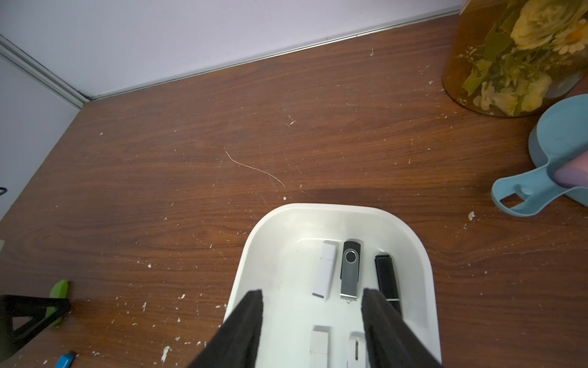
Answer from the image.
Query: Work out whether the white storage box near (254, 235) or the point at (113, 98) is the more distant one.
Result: the point at (113, 98)
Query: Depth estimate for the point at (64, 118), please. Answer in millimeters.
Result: 600 mm
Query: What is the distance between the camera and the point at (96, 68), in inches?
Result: 21.7 in
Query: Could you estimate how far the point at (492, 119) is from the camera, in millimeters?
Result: 275 mm
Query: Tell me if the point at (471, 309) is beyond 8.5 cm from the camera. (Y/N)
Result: Y
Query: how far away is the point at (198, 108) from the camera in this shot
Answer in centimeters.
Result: 46.1 cm
